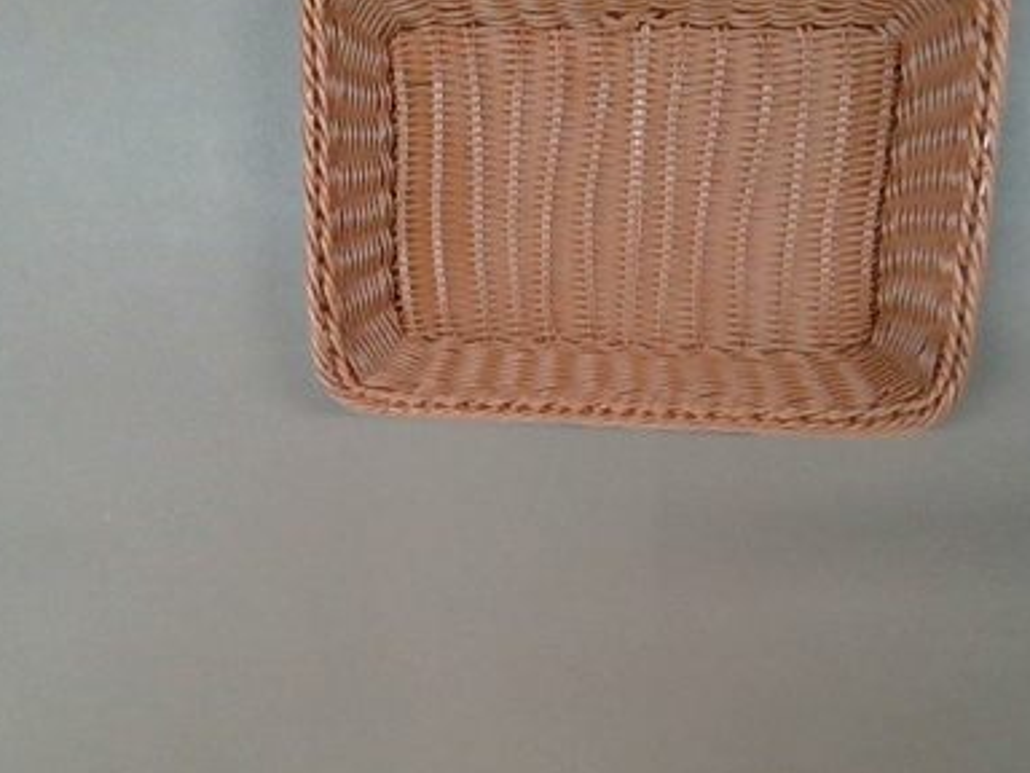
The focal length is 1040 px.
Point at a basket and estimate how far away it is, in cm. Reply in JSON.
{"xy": [642, 173], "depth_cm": 57.9}
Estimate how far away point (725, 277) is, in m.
0.59
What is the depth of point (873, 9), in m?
0.54
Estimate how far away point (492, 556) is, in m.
0.65
